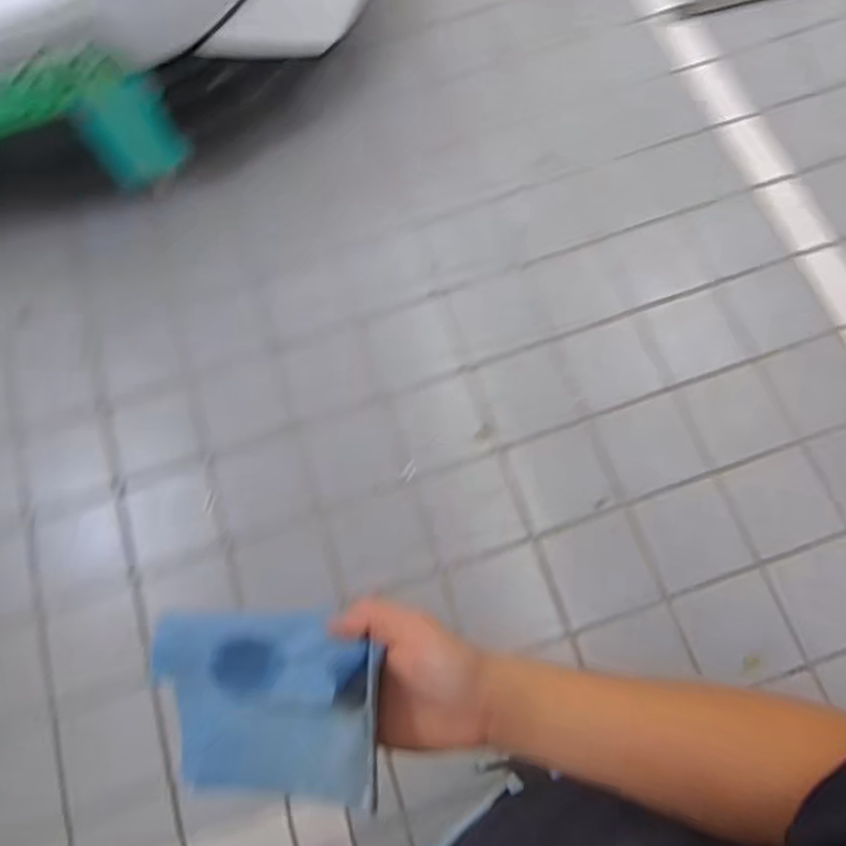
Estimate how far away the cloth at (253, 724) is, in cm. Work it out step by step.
Opposite edges: (150, 662), (383, 662)
Physical size ≈ 14.4 cm
Size in the image = 383 − 150 = 233 px
Focal length ≈ 690 px
Distance = focal length × physical size ÷ size in the image = 690 × 14.4 ÷ 233 = 42.6 cm
